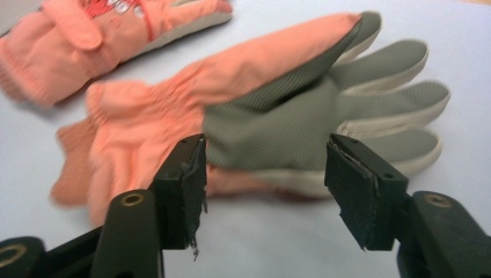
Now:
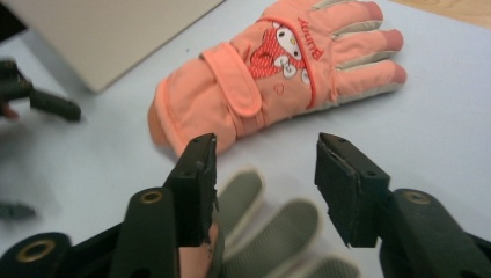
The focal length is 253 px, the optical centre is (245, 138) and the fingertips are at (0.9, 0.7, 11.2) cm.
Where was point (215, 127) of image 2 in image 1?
[61, 63]
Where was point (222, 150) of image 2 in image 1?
[75, 89]
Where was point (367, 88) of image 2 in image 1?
[196, 17]
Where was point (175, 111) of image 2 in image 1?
[16, 54]
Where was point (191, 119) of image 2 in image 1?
[34, 59]
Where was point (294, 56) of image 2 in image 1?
out of view
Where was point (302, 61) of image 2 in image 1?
[135, 1]
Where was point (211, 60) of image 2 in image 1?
[48, 7]
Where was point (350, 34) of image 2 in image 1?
out of view
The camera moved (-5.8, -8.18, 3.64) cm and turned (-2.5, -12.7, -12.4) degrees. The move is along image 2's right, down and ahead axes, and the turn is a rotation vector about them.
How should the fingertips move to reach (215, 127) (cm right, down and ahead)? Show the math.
Match in image 1: (61, 63)
Lens distortion: small
With the camera's turn undone = (61, 63) rotated by (2.5, 12.7, 12.4) degrees = (152, 32)
Shift in y = 32 - 127 = -95 px
Pixels from centre = 32 - 138 = -106 px
Depth = (focal length * move down - pixels from centre * move ahead) / shift = (253 * (-8.18) - (-106) * 3.64) / (-95) = (-2069.54 - (-385.84)) / (-95) = -1683.7 / (-95) = 17.7 cm
Right of the camera = (x - centre x) * depth / focal length = (215 - 245) * 17.7 / 253 = -2.1 cm
Down from the camera = (y - centre y) * depth / focal length = (127 - 138) * 17.7 / 253 = -0.8 cm
From the fingertips = (right, down, depth) - fingertips = (-2.1, -0.8, 17.7) - (0.9, 0.7, 11.2) = (-3.0, -1.5, 6.5) cm
If I closed now, would that point be between the fingertips? no
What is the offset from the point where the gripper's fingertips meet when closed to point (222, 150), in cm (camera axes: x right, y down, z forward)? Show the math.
Match in image 1: (75, 89)
Lens distortion: small
With the camera's turn undone = (75, 89) rotated by (2.5, 12.7, 12.4) degrees = (159, 57)
Shift in y = 57 - 150 = -93 px
Pixels from centre = 57 - 138 = -81 px
Depth = (focal length * move down - pixels from centre * move ahead) / shift = (253 * (-8.18) - (-81) * 3.64) / (-93) = (-2069.54 - (-294.84)) / (-93) = -1774.7 / (-93) = 19.1 cm
Right of the camera = (x - centre x) * depth / focal length = (222 - 245) * 19.1 / 253 = -1.7 cm
Down from the camera = (y - centre y) * depth / focal length = (150 - 138) * 19.1 / 253 = 0.9 cm
From the fingertips = (right, down, depth) - fingertips = (-1.7, 0.9, 19.1) - (0.9, 0.7, 11.2) = (-2.6, 0.2, 7.9) cm
If I closed now, would that point be between the fingertips? no
